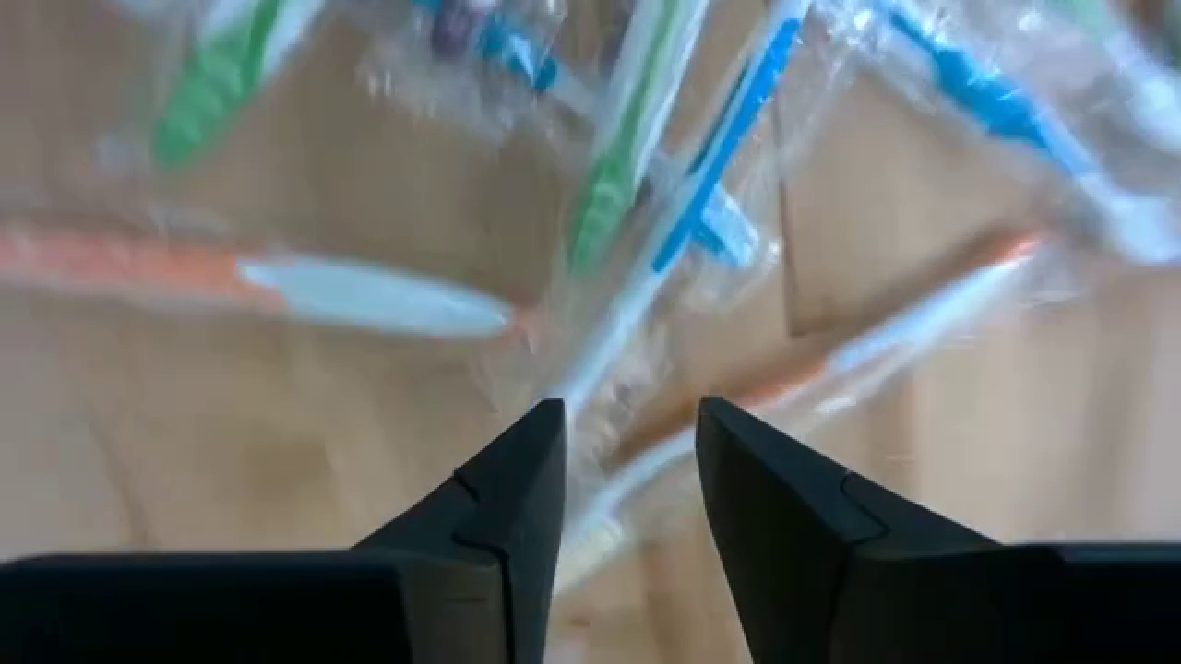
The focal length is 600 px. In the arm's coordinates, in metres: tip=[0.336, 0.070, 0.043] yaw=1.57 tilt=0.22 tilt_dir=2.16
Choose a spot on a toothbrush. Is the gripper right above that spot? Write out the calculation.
Toothbrush: at (314, 288)
Spot straight below the gripper: (592, 351)
Offset right in the picture: about -0.066 m
Offset up in the picture: about 0.020 m
Picture right, in the arm's axes = (cos(yaw), sin(yaw)) = (cos(1.57), sin(1.57)) = (0.001, 1.000)
Picture up, in the arm's axes = (-sin(yaw), cos(yaw)) = (-1.000, 0.001)
Move = offset right * picture right + offset up * picture up = -0.066 * (0.001, 1.000) + 0.020 * (-1.000, 0.001) = (-0.020, -0.066) m
Goal = tip + move = (0.336, 0.070) + (-0.020, -0.066) = (0.316, 0.004) m
Distance to move = sqrt((-0.020)^2 + (-0.066)^2) = 0.069 m
Lined up (within 0.02 m)? 0.069 >= 0.02, so no
